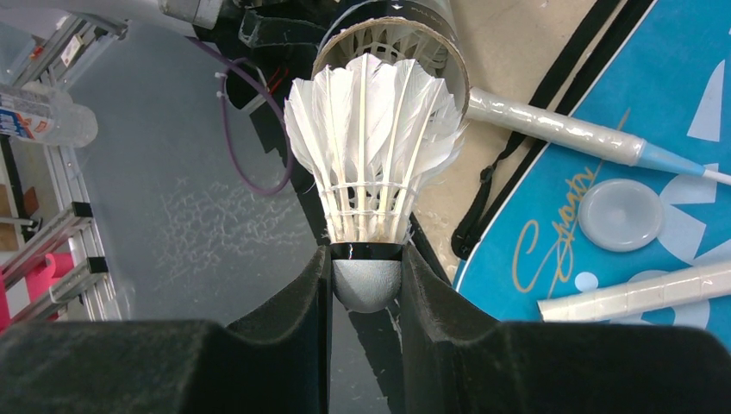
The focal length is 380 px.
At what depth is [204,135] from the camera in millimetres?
557

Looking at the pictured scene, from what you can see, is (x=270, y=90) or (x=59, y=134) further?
(x=59, y=134)

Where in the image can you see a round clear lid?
[621, 214]

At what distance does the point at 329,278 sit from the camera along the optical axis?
118 millimetres

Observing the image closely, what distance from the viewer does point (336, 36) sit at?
0.452 feet

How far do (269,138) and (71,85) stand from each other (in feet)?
1.690

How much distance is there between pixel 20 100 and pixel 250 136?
1.240 feet

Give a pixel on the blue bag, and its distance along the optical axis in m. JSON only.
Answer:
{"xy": [673, 103], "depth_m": 0.324}

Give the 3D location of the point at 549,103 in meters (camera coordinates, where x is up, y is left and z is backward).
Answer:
(0.109, -0.176, -0.370)

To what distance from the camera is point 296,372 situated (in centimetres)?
6.0

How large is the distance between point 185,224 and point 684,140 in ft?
1.996

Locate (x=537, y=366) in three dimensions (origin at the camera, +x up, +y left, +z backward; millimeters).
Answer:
(-13, -14, -32)

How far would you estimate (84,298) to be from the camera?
0.659 metres

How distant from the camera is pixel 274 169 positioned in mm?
499

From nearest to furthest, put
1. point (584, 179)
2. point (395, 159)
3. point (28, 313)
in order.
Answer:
point (395, 159) → point (584, 179) → point (28, 313)

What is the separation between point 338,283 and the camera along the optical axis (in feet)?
0.426

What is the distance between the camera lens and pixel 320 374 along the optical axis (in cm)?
8.5

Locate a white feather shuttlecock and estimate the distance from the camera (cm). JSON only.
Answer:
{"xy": [371, 147], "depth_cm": 12.3}

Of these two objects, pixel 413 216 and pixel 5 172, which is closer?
pixel 413 216

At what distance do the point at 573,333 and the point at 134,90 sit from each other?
76.6cm
